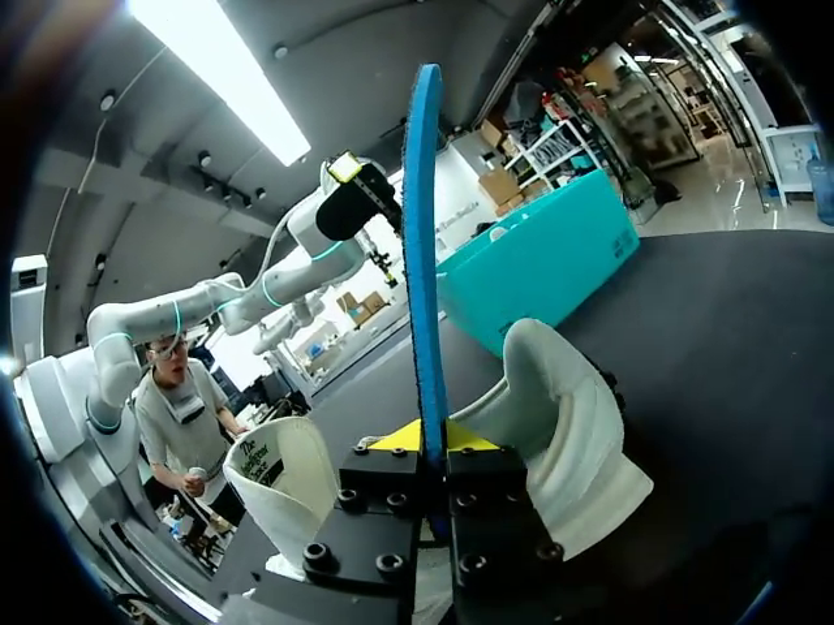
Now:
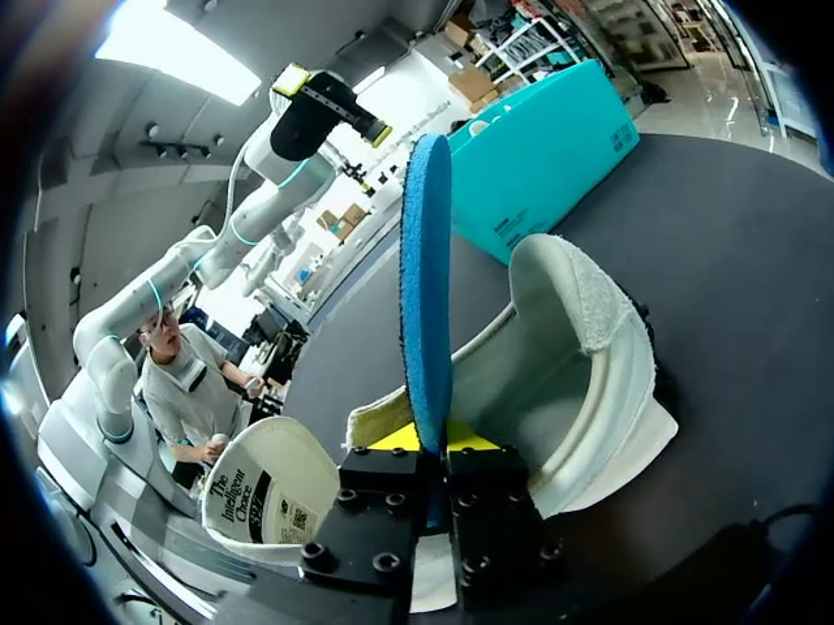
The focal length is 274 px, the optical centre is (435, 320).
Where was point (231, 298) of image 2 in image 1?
[240, 352]
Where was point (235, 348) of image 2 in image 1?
[234, 400]
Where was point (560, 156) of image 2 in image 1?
[564, 265]
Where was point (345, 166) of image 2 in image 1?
[374, 252]
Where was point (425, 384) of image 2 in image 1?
moved
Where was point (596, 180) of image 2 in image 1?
[595, 286]
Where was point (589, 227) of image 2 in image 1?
[586, 331]
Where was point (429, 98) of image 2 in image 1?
[460, 196]
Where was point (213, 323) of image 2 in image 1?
[217, 369]
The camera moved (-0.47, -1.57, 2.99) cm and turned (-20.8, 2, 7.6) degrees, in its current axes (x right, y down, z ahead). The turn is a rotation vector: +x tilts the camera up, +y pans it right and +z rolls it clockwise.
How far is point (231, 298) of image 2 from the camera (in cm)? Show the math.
In image 1: (240, 352)
Lens distortion: too large to triangulate
Depth ≈ 413.9 cm
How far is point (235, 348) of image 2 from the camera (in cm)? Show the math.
In image 1: (234, 400)
Lens distortion: too large to triangulate
Depth ≈ 223.1 cm
